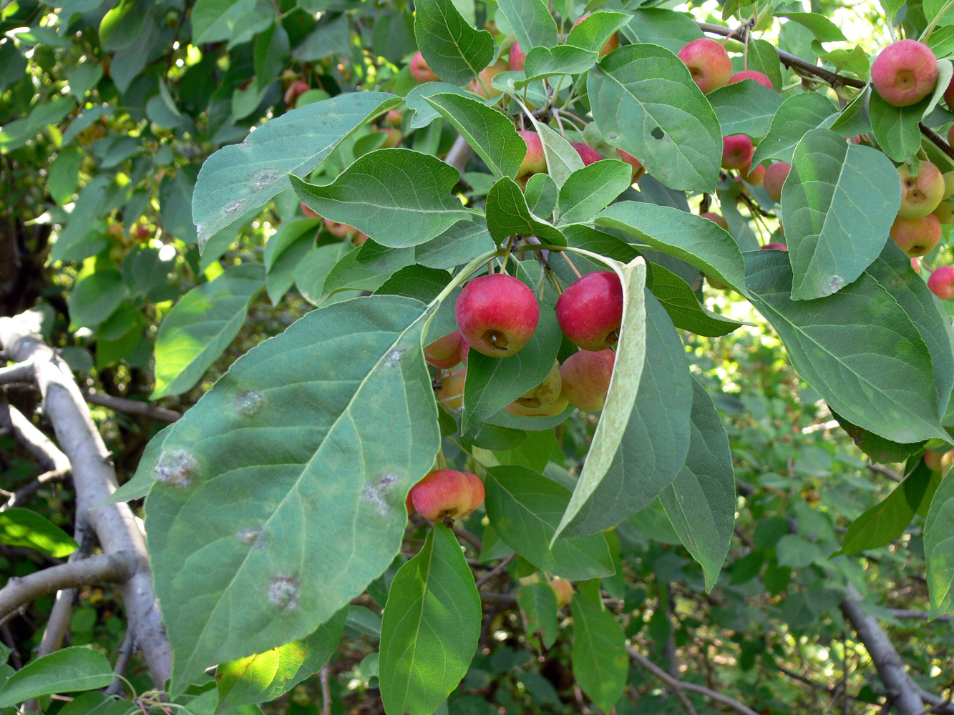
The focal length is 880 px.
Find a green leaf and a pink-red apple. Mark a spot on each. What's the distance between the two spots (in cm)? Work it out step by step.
Green leaf: pixel (289, 482), depth ≈ 20.0 cm
Pink-red apple: pixel (497, 314), depth ≈ 22.0 cm
Difference across the image ≈ 6.2 cm
Depth difference = 22.0 − 20.0 = 2.0 cm
Distance = √(difference across the image² + depth difference²) = √(6.2² + 2.0²) = 6.5 cm
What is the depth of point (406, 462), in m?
0.20
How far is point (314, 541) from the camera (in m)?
0.19
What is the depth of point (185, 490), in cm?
19.5
